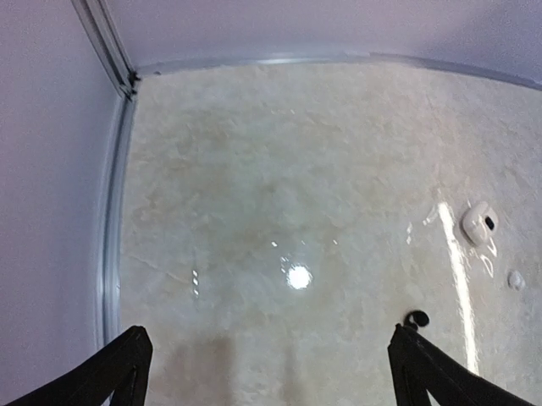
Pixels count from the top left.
* **camera-to-spot at pixel (479, 344) distance:** 243 millimeters
* **farther object (the spot at pixel (236, 28) | the spot at pixel (58, 318)):** The spot at pixel (236, 28)
* **depth of the spot at pixel (201, 294):** 267 millimeters
